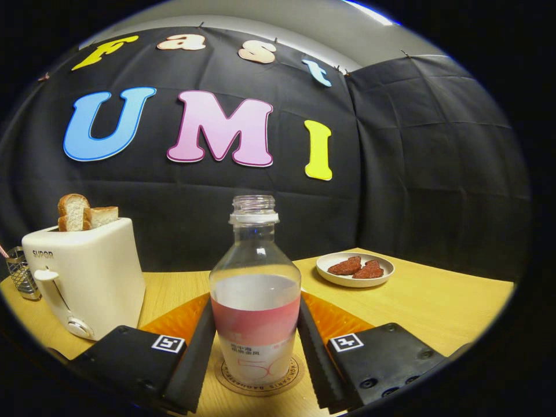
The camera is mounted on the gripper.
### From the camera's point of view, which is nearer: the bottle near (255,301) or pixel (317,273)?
bottle near (255,301)

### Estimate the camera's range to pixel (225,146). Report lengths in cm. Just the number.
53.8

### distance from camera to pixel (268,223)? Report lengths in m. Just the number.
0.112

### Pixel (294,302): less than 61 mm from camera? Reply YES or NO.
NO

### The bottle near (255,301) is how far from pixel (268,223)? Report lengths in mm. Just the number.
52

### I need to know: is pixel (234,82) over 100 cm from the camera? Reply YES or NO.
NO

